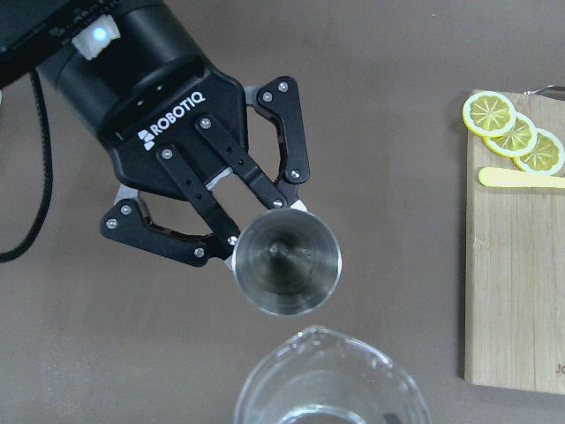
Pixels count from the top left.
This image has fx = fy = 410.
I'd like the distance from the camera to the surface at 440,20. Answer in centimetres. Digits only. 52.5
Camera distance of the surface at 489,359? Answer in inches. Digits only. 16.3
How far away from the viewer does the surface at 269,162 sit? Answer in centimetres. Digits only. 48.7
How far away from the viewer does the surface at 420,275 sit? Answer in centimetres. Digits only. 45.2
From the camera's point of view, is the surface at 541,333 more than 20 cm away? Yes.
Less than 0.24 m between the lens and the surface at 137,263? No.
